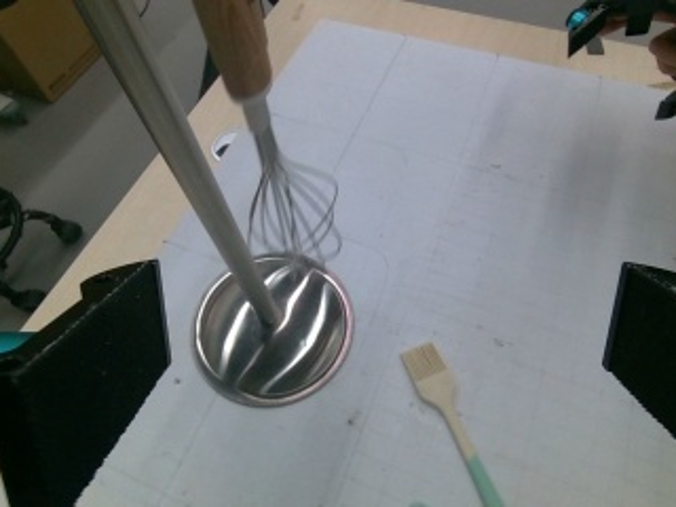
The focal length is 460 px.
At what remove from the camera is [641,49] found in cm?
60.0

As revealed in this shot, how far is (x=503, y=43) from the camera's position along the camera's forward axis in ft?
2.023

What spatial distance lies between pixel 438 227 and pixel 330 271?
0.119 meters

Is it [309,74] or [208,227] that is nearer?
[208,227]

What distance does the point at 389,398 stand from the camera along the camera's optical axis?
38.2 centimetres

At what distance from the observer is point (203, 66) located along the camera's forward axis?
1.578 metres

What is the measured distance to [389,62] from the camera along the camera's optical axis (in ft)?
1.931

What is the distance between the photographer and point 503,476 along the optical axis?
34.8 cm

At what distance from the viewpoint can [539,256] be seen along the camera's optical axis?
43.9cm

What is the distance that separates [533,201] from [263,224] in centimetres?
28.0

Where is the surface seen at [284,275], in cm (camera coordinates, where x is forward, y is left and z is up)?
(43.7, 5.1, -2.1)

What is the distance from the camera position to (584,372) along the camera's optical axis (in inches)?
15.07

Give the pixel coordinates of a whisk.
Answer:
[288,205]

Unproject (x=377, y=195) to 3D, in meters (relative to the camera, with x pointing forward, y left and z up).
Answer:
(0.486, -0.041, 0.062)

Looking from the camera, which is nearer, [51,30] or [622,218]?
[622,218]

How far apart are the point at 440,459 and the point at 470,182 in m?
0.277

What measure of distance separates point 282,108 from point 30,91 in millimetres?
1368

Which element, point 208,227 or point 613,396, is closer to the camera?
point 208,227
